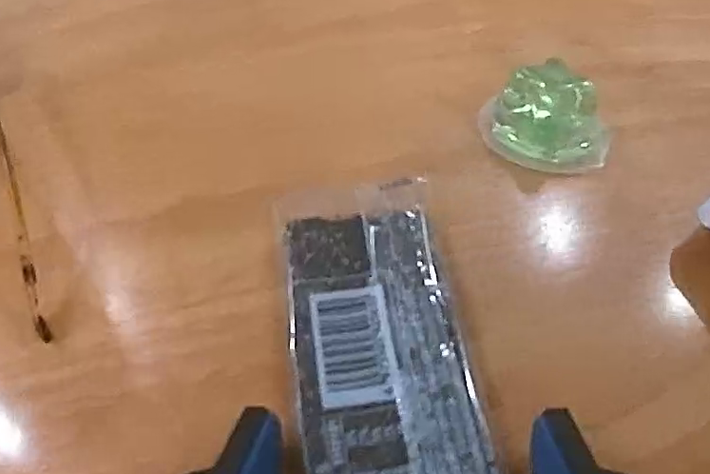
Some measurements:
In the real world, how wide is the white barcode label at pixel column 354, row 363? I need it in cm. About 1.8 centimetres.
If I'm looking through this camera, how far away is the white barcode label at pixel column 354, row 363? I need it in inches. I'd estimate 5.3 inches.
